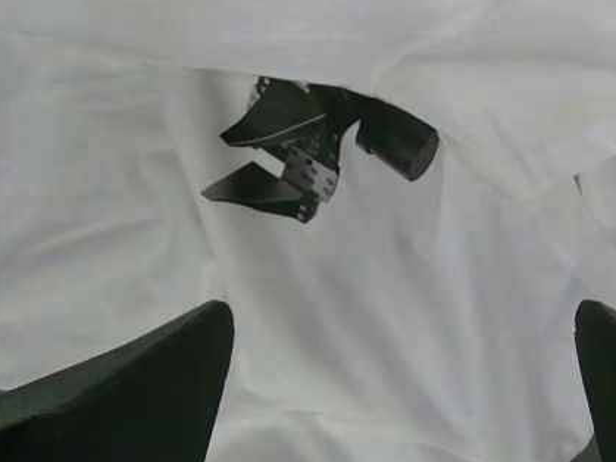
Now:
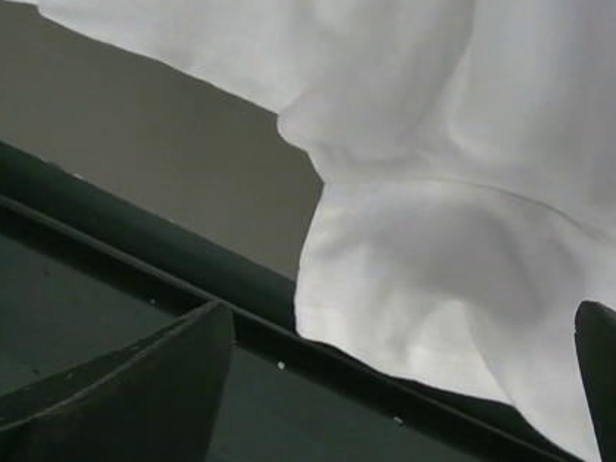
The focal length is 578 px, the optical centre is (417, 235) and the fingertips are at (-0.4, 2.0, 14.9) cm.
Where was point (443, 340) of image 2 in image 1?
out of view
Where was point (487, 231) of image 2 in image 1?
[282, 439]
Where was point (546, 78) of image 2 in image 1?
[285, 343]
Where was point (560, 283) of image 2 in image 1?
[333, 457]
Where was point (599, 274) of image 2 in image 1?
[353, 443]
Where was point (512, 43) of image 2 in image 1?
[261, 331]
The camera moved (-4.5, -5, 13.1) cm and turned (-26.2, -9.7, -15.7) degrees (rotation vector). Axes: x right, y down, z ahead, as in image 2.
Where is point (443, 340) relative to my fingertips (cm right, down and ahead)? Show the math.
In image 1: out of view, so can't triangulate
Depth ≈ 20.8 cm
Right of the camera = (x - centre x) * depth / focal length = (443 - 417) * 20.8 / 578 = 0.9 cm
Down from the camera = (y - centre y) * depth / focal length = (340 - 235) * 20.8 / 578 = 3.8 cm
Offset = (right, down, depth) - fingertips = (0.9, 3.8, 20.8) - (-0.4, 2.0, 14.9) = (1.3, 1.8, 5.9) cm
Between the fingers? no
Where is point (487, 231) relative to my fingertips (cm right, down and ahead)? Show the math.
In image 1: (282, 439)
Lens distortion: small
Without the rotation = (282, 439) rotated by (26.2, 9.7, 15.7) degrees = (375, 139)
Shift in x = 375 - 487 = -112 px
Pixels from centre = 375 - 417 = -42 px
Depth = (focal length * move right - pixels from centre * move ahead) / shift = (578 * (-4.5) - (-42) * 13.1) / (-112) = (-2601 - (-550.2)) / (-112) = -2050.8 / (-112) = 18.3 cm
Right of the camera = (x - centre x) * depth / focal length = (487 - 417) * 18.3 / 578 = 2.2 cm
Down from the camera = (y - centre y) * depth / focal length = (231 - 235) * 18.3 / 578 = -0.1 cm
Offset = (right, down, depth) - fingertips = (2.2, -0.1, 18.3) - (-0.4, 2.0, 14.9) = (2.6, -2.1, 3.4) cm
Between the fingers? no
